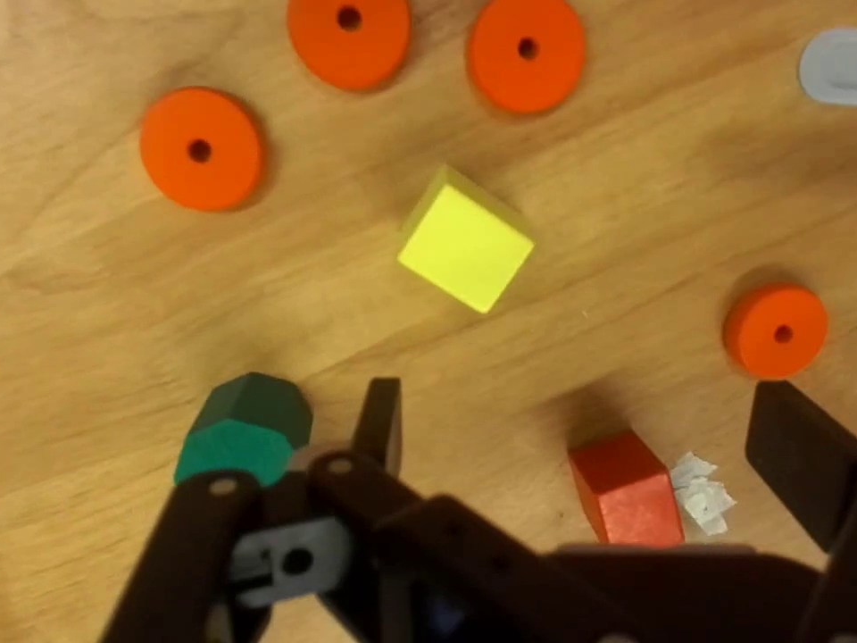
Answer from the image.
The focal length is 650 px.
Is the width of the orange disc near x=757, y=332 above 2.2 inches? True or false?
False.

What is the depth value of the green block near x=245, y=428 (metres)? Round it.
Approximately 0.20 metres.

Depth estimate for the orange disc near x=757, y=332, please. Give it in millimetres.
Approximately 243 millimetres.

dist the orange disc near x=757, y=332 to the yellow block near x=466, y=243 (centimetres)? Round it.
Approximately 12 centimetres.

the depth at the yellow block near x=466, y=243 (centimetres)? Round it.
Approximately 20 centimetres.

